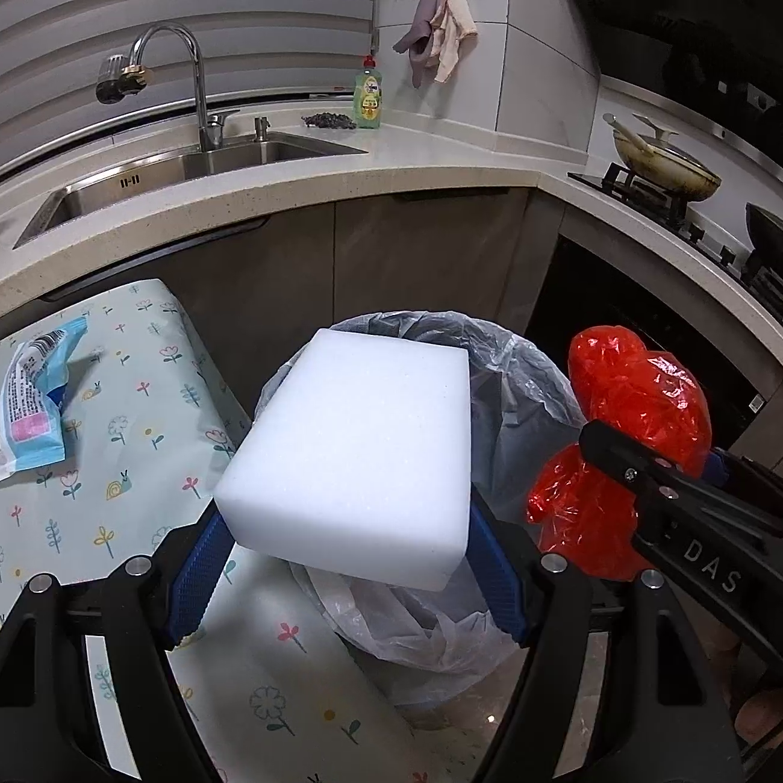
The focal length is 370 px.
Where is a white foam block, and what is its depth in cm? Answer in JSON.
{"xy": [349, 477], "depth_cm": 9.8}
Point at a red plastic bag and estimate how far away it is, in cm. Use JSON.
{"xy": [624, 384], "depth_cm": 12.5}
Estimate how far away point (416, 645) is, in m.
0.139
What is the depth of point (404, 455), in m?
0.105
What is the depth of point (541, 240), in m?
0.701
